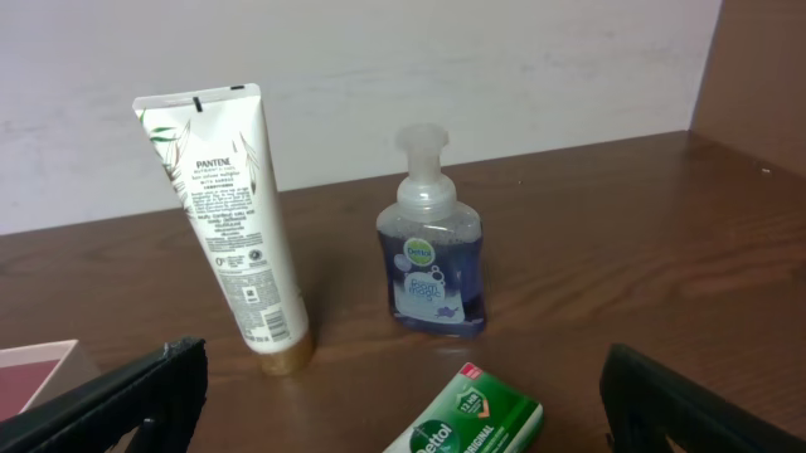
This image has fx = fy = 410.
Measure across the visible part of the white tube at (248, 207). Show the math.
Real size ~ 18.7 cm
Opposite edges: (193, 92), (309, 334)
Size in the image = sqrt((309 - 193)**2 + (334 - 92)**2) = 268 px
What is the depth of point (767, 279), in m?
0.345
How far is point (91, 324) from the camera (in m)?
0.392
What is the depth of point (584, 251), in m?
0.408
